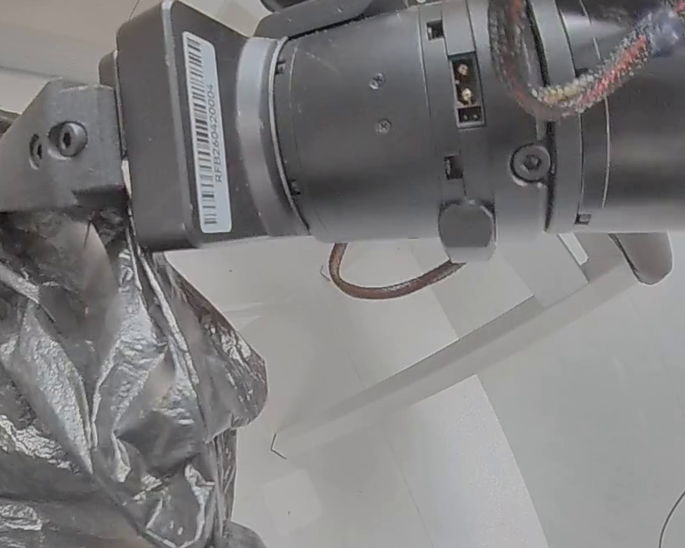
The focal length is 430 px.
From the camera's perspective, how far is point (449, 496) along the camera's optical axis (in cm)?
74.0

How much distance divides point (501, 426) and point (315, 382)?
0.62 m

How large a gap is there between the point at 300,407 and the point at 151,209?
0.55 meters

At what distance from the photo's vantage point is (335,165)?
3.74 inches

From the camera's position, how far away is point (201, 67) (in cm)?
8.1

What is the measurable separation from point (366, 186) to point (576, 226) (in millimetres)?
48

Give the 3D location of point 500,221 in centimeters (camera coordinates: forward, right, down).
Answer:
(9.5, 3.4, -1.1)

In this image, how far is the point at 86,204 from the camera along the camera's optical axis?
0.08 meters

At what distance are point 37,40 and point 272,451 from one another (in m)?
0.67

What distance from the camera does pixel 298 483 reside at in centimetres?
51.6

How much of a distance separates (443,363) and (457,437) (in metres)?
0.56

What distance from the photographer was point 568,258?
304 mm

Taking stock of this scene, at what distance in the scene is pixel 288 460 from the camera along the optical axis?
52.1 cm

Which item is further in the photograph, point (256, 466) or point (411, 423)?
point (411, 423)

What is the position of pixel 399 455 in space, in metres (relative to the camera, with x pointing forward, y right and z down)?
(0.696, 0.105, 0.296)

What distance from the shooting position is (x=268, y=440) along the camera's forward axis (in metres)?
0.52

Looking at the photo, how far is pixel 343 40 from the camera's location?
0.306 ft

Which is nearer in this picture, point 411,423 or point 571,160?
point 571,160

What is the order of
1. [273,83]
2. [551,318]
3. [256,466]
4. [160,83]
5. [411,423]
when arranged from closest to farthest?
[160,83], [273,83], [551,318], [256,466], [411,423]

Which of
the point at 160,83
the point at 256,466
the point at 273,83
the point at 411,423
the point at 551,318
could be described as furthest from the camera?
the point at 411,423

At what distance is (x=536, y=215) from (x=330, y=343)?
2.081 feet

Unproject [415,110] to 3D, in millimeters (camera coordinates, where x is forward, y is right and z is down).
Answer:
(87, 16, -33)

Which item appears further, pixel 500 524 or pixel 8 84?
pixel 500 524
